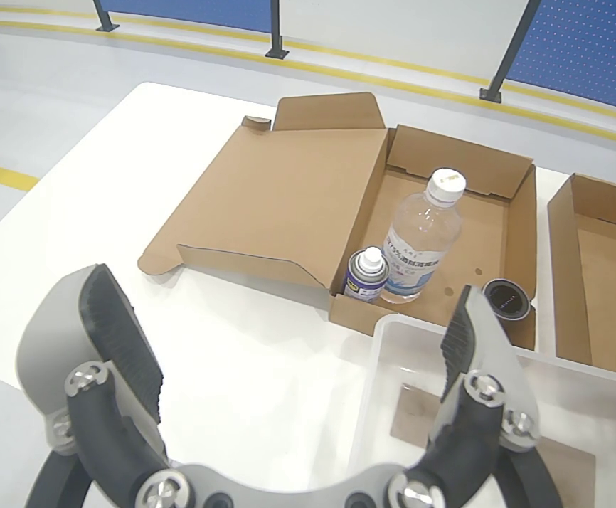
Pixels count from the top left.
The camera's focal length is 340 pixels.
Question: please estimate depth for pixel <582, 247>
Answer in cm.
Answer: 50.6 cm.

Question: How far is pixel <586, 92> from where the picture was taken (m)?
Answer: 2.076 m.

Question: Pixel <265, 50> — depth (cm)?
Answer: 242.7 cm.

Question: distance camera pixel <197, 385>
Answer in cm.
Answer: 36.8 cm.

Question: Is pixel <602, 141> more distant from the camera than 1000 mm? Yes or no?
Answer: Yes.

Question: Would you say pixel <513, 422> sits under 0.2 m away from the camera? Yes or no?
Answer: Yes.

